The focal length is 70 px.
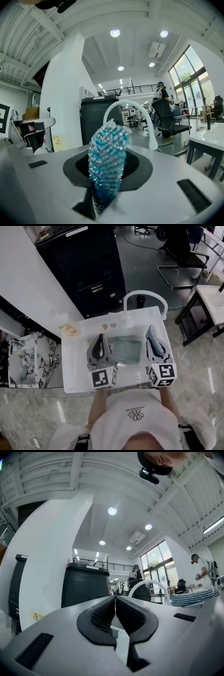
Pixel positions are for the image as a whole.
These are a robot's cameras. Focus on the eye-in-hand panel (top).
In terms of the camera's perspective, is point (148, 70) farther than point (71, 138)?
Yes

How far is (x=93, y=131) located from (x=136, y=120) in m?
3.71

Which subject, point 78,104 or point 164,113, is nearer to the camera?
point 78,104

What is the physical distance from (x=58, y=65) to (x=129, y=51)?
4852mm

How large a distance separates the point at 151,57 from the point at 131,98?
3715mm

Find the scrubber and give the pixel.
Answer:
[106,168]

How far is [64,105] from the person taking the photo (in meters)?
0.52

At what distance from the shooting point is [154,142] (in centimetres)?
18.4

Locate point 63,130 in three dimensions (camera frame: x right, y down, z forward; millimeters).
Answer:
(-410, 159, 469)

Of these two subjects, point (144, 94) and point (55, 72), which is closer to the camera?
point (55, 72)

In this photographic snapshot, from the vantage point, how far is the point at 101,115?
773 mm

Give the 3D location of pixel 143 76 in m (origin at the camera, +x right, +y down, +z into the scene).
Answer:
(2.912, -3.193, 5.290)

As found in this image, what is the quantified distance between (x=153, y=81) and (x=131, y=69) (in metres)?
2.34

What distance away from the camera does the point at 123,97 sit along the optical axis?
19.691 ft

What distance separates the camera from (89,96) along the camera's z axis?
2618mm

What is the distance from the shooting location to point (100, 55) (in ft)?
12.10

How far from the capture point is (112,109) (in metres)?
0.81

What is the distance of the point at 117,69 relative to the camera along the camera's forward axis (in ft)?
16.15
